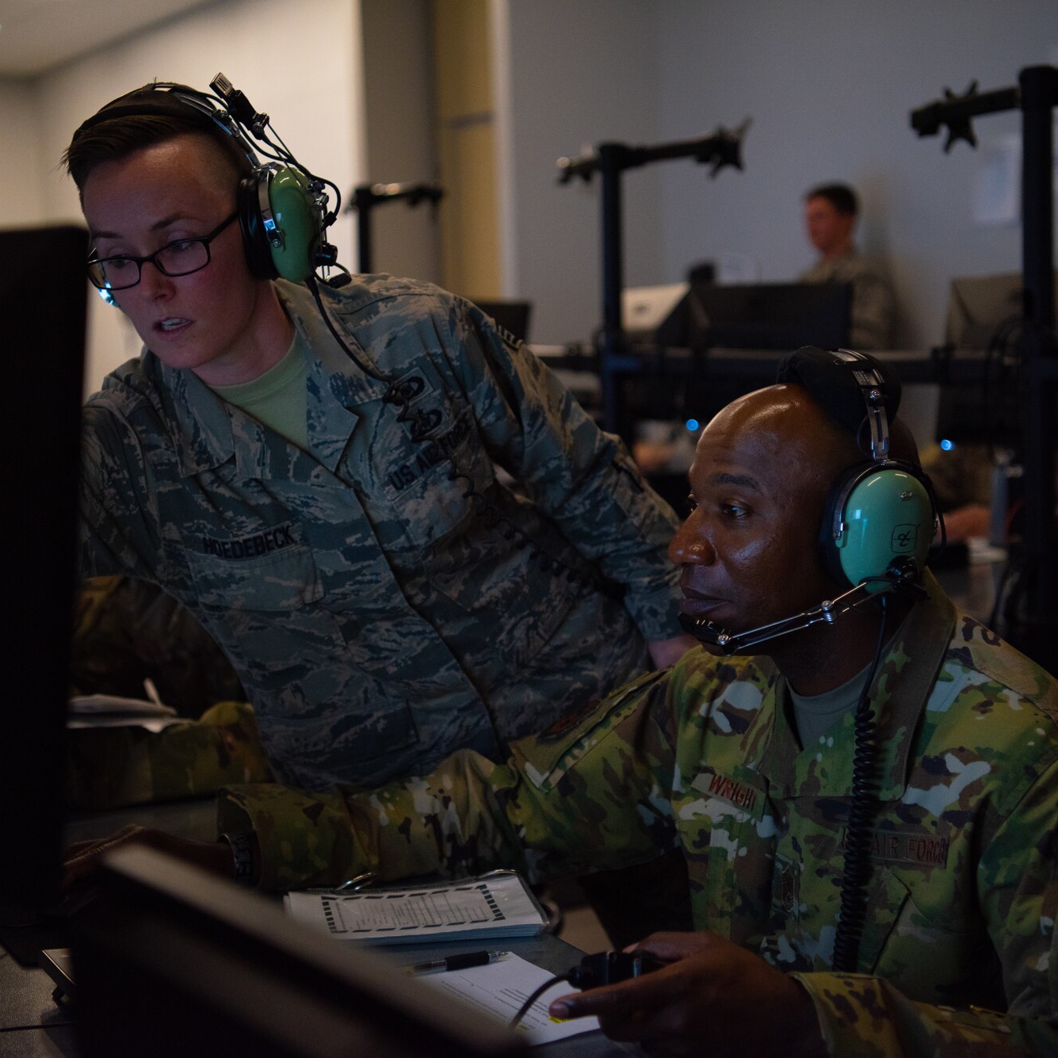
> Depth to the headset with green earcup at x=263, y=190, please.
177 cm
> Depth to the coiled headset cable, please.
153 cm
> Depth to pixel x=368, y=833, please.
173 cm
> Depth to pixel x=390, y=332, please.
191 cm
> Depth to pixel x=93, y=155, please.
173 cm
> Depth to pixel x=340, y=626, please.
192 cm
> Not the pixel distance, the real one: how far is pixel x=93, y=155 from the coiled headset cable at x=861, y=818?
90 cm
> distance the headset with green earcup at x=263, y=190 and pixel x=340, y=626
44 cm
